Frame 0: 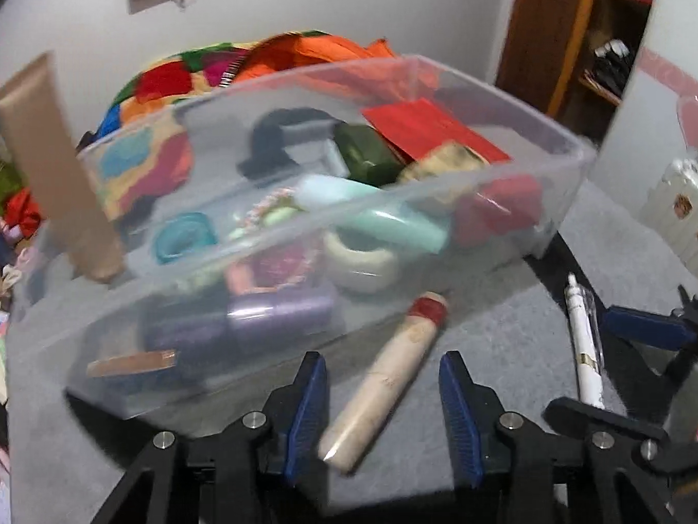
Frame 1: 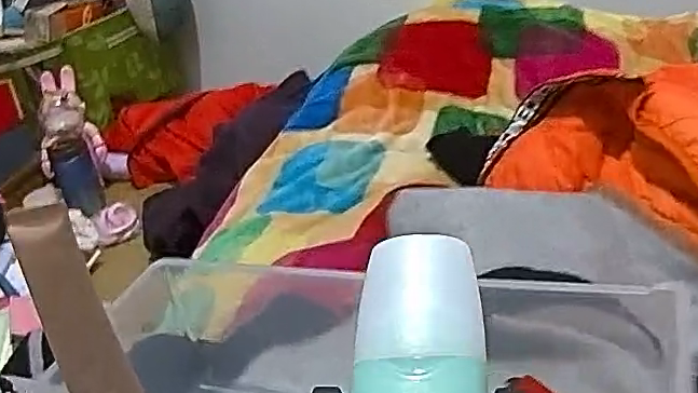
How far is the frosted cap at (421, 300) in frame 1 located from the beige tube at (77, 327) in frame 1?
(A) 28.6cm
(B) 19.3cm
(B)

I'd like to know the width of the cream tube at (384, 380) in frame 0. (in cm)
1.6cm.

